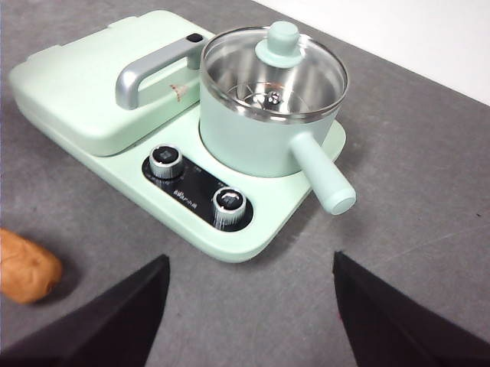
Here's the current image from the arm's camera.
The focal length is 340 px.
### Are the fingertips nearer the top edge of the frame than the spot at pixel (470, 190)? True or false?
False.

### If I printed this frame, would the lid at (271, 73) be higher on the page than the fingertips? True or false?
True.

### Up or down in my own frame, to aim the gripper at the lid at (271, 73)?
In the gripper's frame, pointing straight at the lid at (271, 73) requires the gripper to move up.

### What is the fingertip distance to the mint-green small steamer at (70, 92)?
That's about 35.3cm.

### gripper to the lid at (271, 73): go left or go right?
Right, that's it.

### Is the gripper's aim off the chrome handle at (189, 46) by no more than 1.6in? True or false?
False.

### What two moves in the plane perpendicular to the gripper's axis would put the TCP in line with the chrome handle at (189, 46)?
To line the gripper up with the chrome handle at (189, 46) in its own frame, it should move 7.2cm to the left and 7.4cm up.

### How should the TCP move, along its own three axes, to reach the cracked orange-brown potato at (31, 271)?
You'd move 19.1cm to the left, 10.9cm down and 14.9cm forward.

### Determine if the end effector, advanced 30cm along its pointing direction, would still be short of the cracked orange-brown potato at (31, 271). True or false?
False.

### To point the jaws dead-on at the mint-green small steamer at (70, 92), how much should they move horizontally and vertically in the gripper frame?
In the gripper's own frame, pointing the fingers straight at the mint-green small steamer at (70, 92) calls for a shift of 19.9cm to the left and 2.6cm up.

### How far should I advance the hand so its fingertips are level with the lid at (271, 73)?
I'd say 30.9cm.

